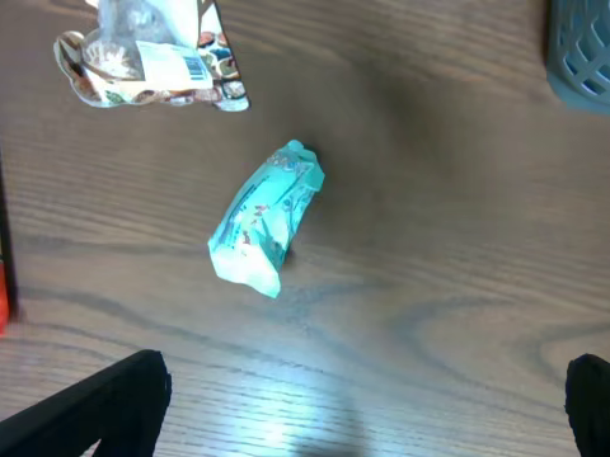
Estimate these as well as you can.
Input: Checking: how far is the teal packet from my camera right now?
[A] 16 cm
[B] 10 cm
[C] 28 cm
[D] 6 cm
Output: C
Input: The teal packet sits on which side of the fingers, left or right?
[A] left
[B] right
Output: A
